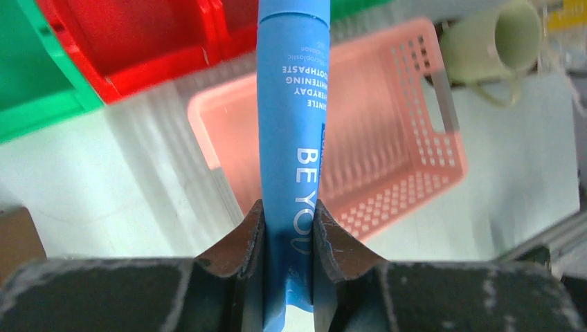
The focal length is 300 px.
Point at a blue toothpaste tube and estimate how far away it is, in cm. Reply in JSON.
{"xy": [294, 20], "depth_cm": 10.7}
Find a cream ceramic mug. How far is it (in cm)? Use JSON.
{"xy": [490, 44], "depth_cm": 34.2}
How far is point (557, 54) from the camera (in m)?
0.395
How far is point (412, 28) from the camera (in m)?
0.347
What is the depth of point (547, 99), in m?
0.558
